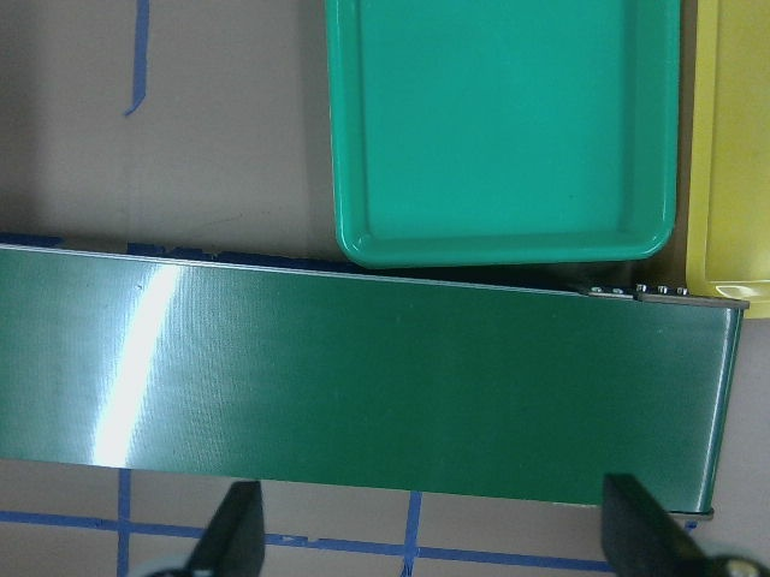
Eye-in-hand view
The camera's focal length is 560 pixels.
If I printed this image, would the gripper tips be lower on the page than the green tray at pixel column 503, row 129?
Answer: yes
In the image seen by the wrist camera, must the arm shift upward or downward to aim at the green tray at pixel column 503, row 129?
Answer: up
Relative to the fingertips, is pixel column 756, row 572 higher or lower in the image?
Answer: lower
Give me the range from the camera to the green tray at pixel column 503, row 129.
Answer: 42.7 cm
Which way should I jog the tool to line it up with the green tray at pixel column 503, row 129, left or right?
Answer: right
